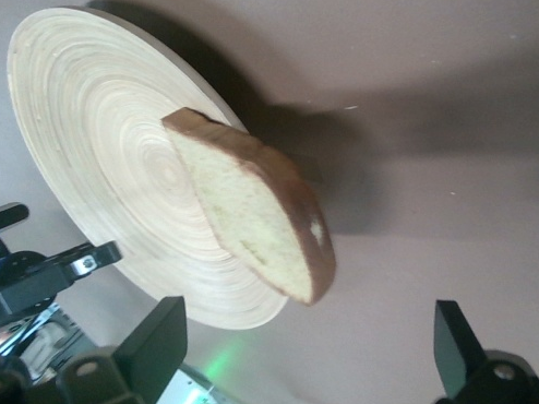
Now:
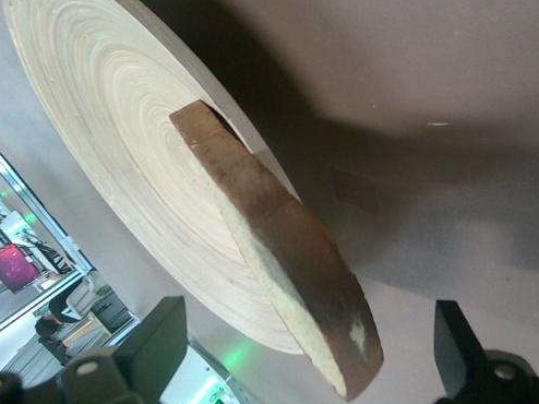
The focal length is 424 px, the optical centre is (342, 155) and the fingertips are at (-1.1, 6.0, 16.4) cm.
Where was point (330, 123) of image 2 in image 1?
[278, 109]
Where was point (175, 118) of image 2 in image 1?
[167, 119]
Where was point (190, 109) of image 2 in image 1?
[177, 113]
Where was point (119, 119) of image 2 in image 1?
[99, 147]
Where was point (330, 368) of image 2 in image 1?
[298, 271]
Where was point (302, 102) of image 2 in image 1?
[256, 99]
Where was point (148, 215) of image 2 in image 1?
[122, 237]
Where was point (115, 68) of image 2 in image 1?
[101, 98]
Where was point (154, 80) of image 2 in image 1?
[138, 101]
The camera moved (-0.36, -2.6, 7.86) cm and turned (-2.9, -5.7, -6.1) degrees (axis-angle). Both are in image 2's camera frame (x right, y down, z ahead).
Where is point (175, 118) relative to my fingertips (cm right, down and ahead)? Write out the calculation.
Match in image 1: (167, 119)
Lens distortion: small
With the camera's turn undone = (167, 119) rotated by (2.9, 5.7, 6.1) degrees = (219, 83)
Shift in x = 219 - 175 = 44 px
Pixels from centre = 219 - 342 = -123 px
Depth = (focal length · move right - pixels from centre · move ahead) / shift = (424 · (-0.36) - (-123) · 7.86) / 44 = (-152.64 - (-966.78)) / 44 = 814.14 / 44 = 18.5 cm
Right of the camera = (x - centre x) · depth / focal length = (175 - 342) · 18.5 / 424 = -7.3 cm
Down from the camera = (y - centre y) · depth / focal length = (118 - 155) · 18.5 / 424 = -1.6 cm
From the fingertips = (right, down, depth) - fingertips = (-7.3, -1.6, 18.5) - (-1.1, 6.0, 16.4) = (-6.2, -7.6, 2.1) cm
Between the fingers? no
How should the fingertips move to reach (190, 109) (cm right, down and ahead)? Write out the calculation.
Match in image 1: (177, 113)
Lens distortion: small
With the camera's turn undone = (177, 113) rotated by (2.9, 5.7, 6.1) degrees = (229, 78)
Shift in x = 229 - 190 = 39 px
Pixels from centre = 229 - 342 = -113 px
Depth = (focal length · move right - pixels from centre · move ahead) / shift = (424 · (-0.36) - (-113) · 7.86) / 39 = (-152.64 - (-888.18)) / 39 = 735.54 / 39 = 18.9 cm
Right of the camera = (x - centre x) · depth / focal length = (190 - 342) · 18.9 / 424 = -6.8 cm
Down from the camera = (y - centre y) · depth / focal length = (109 - 155) · 18.9 / 424 = -2.1 cm
From the fingertips = (right, down, depth) - fingertips = (-6.8, -2.1, 18.9) - (-1.1, 6.0, 16.4) = (-5.7, -8.1, 2.5) cm
Between the fingers? no
